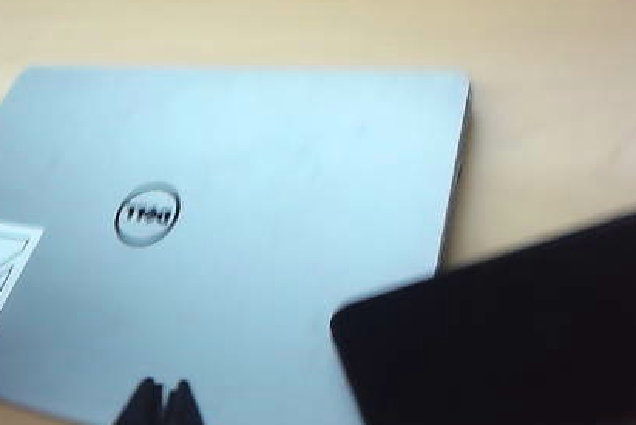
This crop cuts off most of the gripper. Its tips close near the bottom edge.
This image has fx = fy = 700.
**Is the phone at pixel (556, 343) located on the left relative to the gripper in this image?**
no

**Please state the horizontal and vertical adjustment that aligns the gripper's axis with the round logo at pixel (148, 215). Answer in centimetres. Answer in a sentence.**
To line the gripper up with the round logo at pixel (148, 215) in its own frame, it should move 4.4 centimeters to the left and 16.3 centimeters down.

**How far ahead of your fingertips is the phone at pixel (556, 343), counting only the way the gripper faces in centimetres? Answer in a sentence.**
Looking down the gripper's axis, the fingertips are behind the phone at pixel (556, 343) by 14.4 centimeters.

